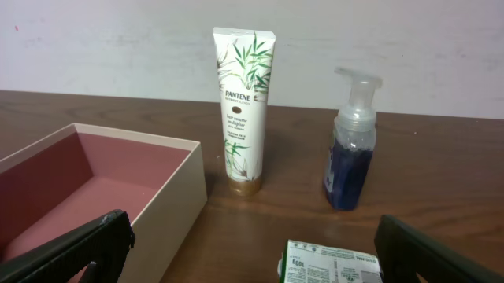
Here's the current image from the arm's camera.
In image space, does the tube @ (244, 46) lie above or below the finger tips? Above.
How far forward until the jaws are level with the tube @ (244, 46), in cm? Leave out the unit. 21.3
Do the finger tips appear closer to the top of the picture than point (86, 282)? Yes.
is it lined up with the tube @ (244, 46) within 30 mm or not No.
